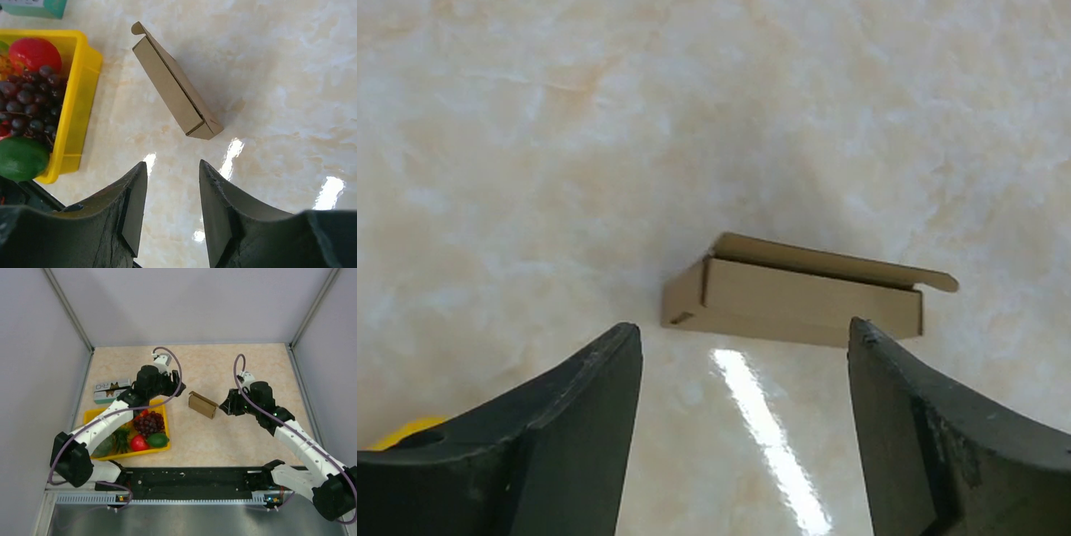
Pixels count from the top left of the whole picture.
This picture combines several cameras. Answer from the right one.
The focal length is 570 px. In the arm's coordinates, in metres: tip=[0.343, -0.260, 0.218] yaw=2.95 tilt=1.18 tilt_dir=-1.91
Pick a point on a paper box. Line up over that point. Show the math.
Paper box: at (811, 298)
Where the gripper would land: (627, 384)
Error right in the picture ~ 0.081 m
Error up in the picture ~ 0.041 m
Picture right, in the arm's axes = (cos(yaw), sin(yaw)) = (cos(2.95), sin(2.95)) = (-0.982, 0.190)
Picture up, in the arm's axes = (-sin(yaw), cos(yaw)) = (-0.190, -0.982)
Move = error right * picture right + error up * picture up = 0.081 * (-0.982, 0.190) + 0.041 * (-0.190, -0.982) = (-0.087, -0.025) m
Goal = tip + move = (0.343, -0.260) + (-0.087, -0.025) = (0.256, -0.285) m
Length of the move = sqrt((-0.087)**2 + (-0.025)**2) = 0.091 m
Lined up already (within 0.02 m)? 0.091 >= 0.02, so no
